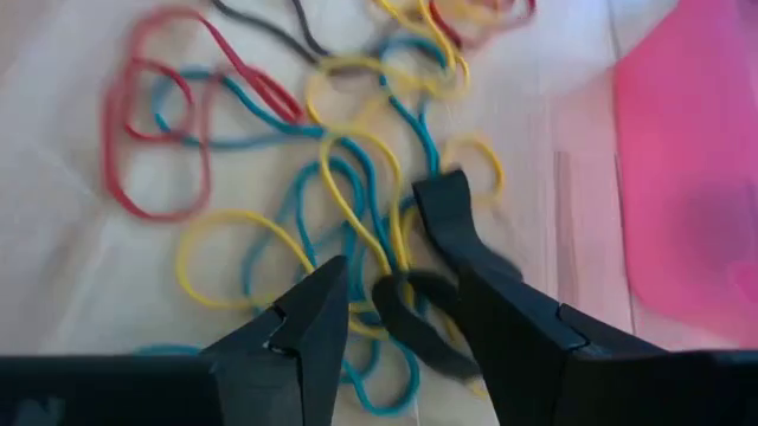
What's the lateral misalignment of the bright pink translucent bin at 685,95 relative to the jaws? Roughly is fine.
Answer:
Roughly 14 cm to the right for the bright pink translucent bin at 685,95.
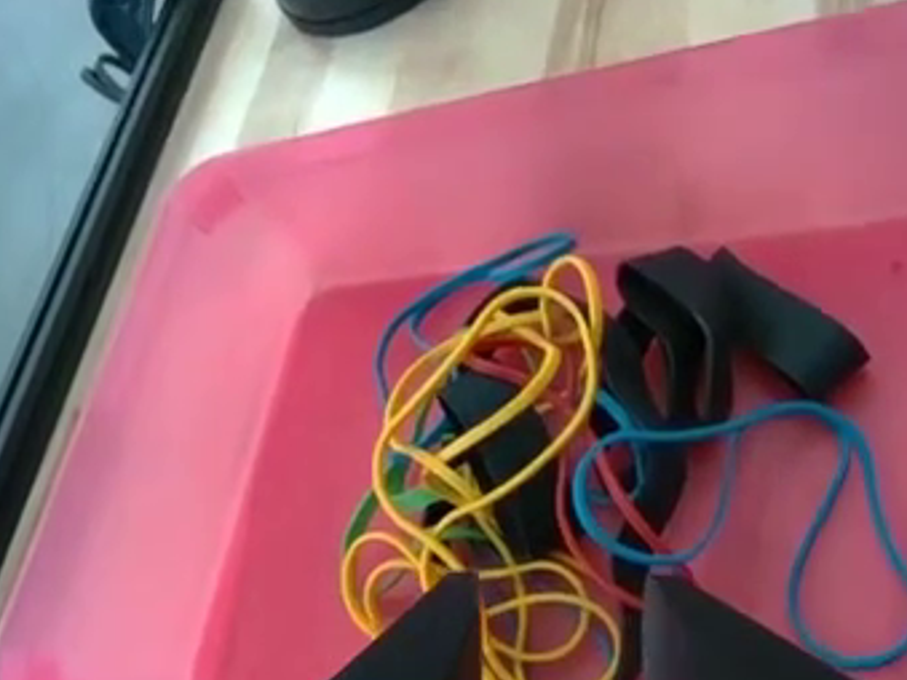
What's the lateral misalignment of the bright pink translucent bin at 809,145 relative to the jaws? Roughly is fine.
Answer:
Roughly 8 cm to the right for the bright pink translucent bin at 809,145.
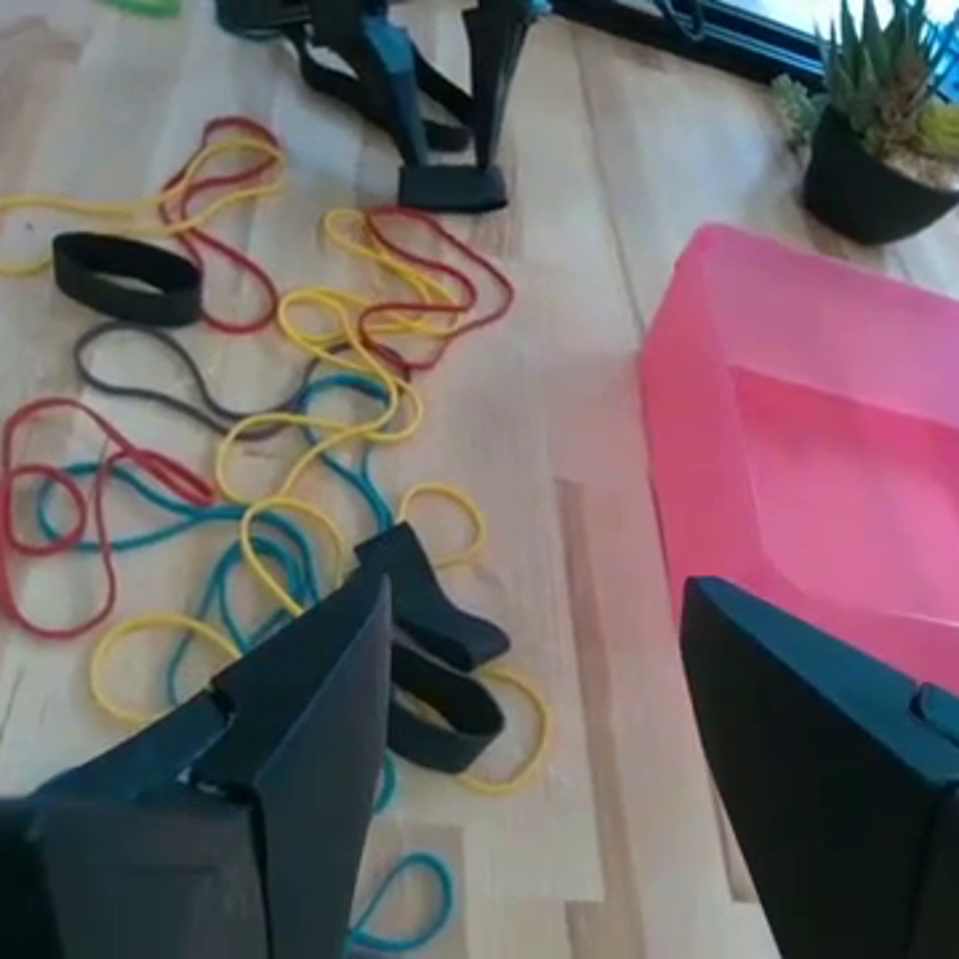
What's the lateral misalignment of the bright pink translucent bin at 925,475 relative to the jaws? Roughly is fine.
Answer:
Roughly 21 cm to the right for the bright pink translucent bin at 925,475.
